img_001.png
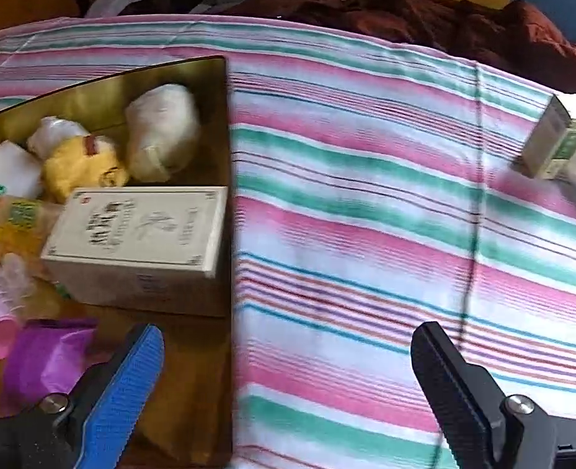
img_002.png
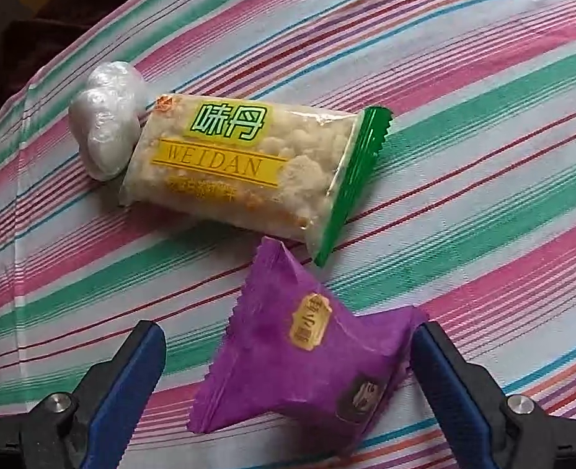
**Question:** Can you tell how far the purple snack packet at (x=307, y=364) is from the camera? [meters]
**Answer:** About 0.095 m from the camera.

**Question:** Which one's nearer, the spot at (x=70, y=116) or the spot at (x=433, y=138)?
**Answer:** Closer: the spot at (x=433, y=138)

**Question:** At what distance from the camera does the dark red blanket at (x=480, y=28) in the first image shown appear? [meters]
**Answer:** About 0.571 m.

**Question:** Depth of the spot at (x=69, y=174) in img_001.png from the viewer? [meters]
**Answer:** It's 0.221 m away.

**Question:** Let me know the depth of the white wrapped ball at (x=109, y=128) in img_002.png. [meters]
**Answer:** Approximately 0.158 m.

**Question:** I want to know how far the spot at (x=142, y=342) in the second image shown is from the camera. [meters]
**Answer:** 0.102 m, roughly.

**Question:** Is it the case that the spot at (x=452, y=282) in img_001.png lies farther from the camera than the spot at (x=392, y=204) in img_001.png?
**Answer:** No.

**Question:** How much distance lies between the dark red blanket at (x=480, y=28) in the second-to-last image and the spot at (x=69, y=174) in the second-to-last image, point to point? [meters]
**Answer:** roughly 0.705 m

